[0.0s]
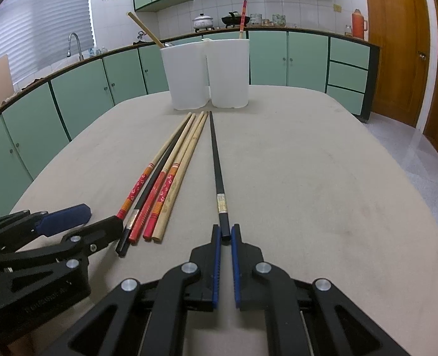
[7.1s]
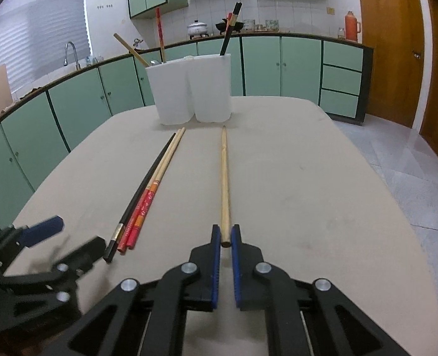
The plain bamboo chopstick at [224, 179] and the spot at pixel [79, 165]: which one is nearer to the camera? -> The plain bamboo chopstick at [224, 179]
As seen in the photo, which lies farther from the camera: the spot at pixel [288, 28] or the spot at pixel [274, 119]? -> The spot at pixel [288, 28]
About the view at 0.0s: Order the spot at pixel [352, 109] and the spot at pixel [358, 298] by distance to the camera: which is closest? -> The spot at pixel [358, 298]
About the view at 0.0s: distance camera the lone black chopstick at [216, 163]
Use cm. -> 19.2 cm
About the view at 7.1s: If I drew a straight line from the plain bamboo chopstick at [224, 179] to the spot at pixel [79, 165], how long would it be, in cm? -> 28.5 cm
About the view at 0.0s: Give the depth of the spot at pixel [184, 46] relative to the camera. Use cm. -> 25.4 cm
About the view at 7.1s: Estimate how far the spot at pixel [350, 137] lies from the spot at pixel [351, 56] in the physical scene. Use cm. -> 72.2 cm
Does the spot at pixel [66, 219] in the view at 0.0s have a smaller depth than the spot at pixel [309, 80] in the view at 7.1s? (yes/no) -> Yes
